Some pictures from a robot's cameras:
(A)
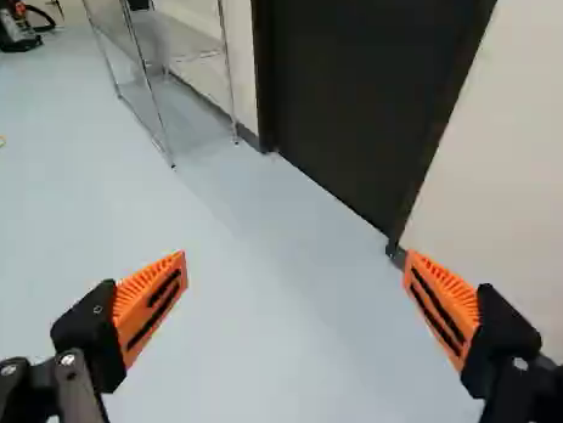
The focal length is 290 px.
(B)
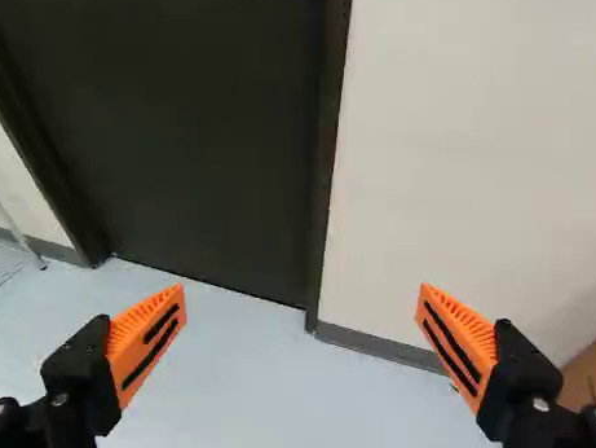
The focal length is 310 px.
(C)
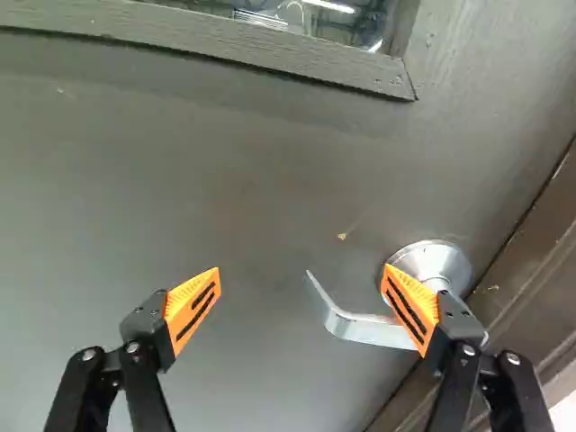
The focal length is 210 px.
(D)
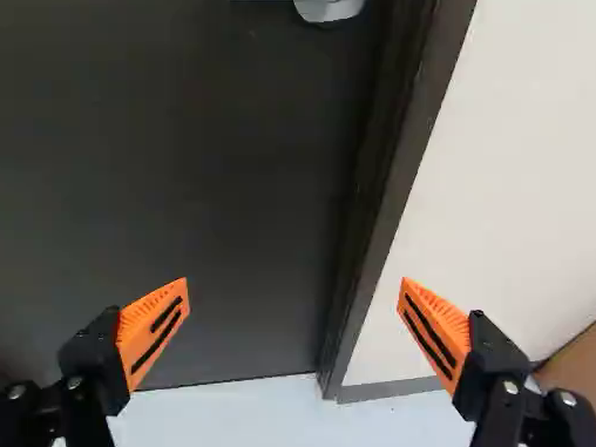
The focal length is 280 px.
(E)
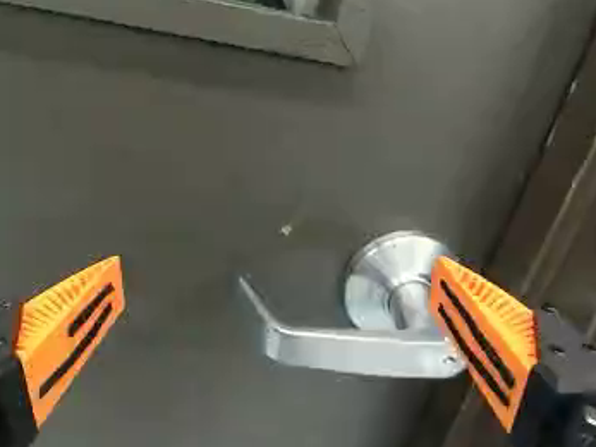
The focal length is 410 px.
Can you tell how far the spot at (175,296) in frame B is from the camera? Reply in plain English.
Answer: Roughly 0.175 m from the viewpoint.
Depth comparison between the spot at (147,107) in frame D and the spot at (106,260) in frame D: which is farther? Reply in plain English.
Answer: That's the spot at (106,260) in frame D.
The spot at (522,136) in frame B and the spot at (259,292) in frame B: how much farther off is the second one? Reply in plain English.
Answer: The spot at (259,292) in frame B sits 0.626 m further back.
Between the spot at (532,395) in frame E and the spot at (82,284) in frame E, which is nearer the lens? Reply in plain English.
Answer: The spot at (532,395) in frame E sits closer.
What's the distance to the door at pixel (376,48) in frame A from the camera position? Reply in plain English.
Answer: That's 0.885 m.
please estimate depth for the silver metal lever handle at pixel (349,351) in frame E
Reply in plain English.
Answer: Approximately 0.244 m.
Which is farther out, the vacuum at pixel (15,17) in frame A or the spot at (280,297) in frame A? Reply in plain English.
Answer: The vacuum at pixel (15,17) in frame A is further.
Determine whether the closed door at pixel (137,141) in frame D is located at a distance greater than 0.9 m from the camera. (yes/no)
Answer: No
